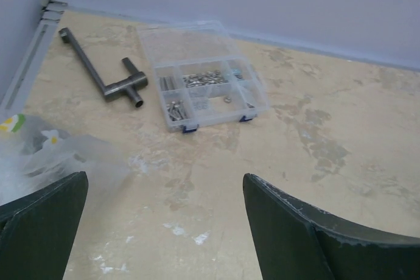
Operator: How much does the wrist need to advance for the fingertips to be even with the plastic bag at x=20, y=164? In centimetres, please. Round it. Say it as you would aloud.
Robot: eleven centimetres
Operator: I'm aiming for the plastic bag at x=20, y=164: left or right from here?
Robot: left
